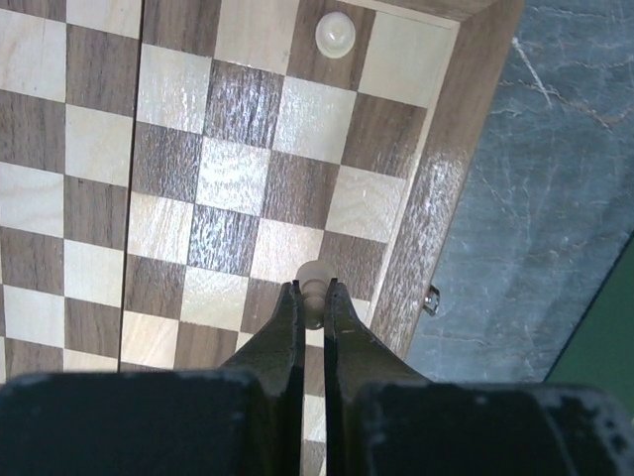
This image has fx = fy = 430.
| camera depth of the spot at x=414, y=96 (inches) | 6.9 |
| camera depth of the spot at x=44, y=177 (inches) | 7.4 |
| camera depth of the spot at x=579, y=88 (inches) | 7.7 |
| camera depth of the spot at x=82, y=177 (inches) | 7.4 |
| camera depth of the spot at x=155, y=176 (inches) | 7.4 |
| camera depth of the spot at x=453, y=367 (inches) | 9.8 |
